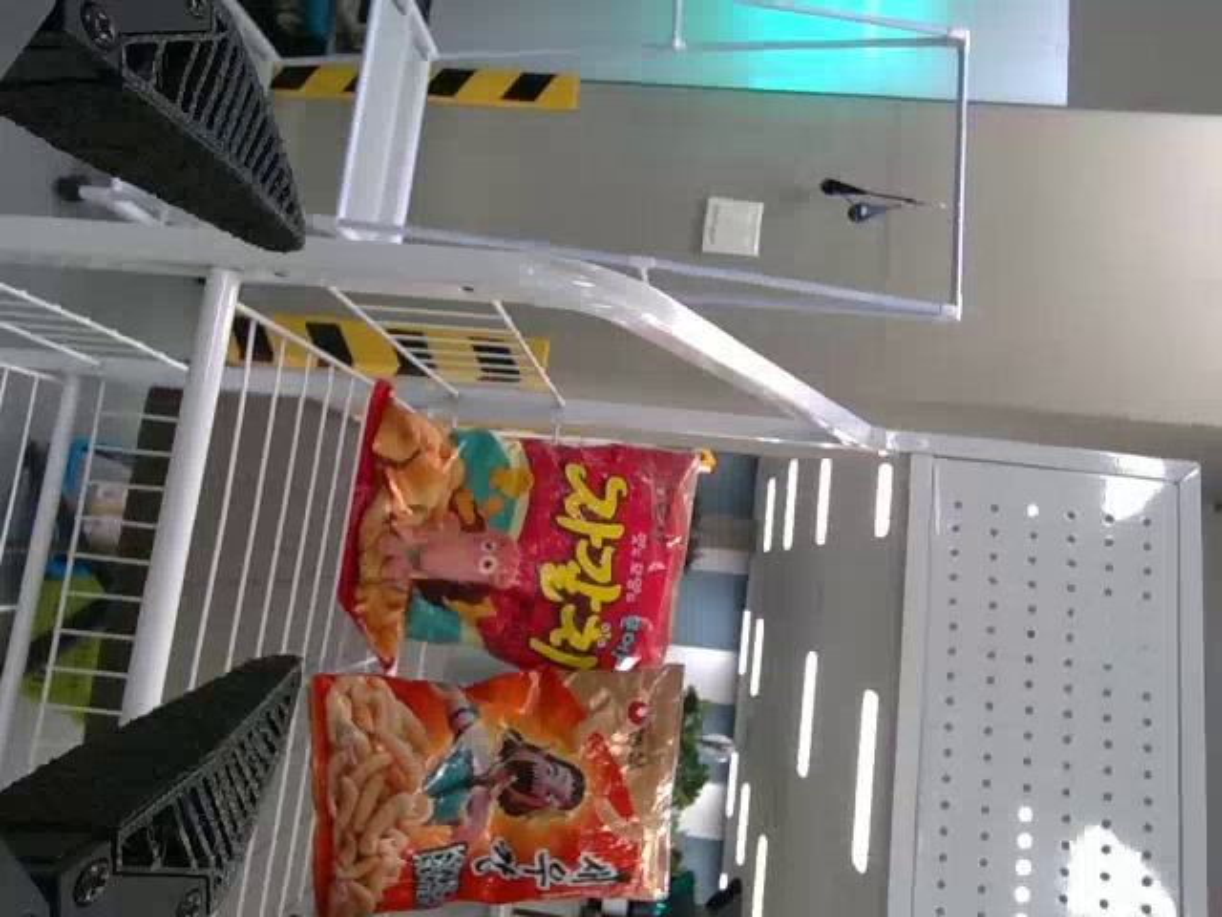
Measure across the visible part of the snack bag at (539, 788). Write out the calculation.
Actual span: about 20.5 cm
Edges: (315, 796), (672, 784)
Span in pixels = sqrt((672 - 315)^2 + (796 - 784)^2) = 357 px
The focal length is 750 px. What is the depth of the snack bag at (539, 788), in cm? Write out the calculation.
Depth = focal length * actual span / span in pixels = 750 * 20.5 / 357 = 43.1 cm
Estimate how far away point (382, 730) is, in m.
0.409
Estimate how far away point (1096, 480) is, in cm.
50.3
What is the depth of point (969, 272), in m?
1.536
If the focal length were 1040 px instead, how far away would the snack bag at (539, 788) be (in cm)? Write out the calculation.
Depth = focal length * actual span / span in pixels = 1040 * 20.5 / 357 = 59.7 cm
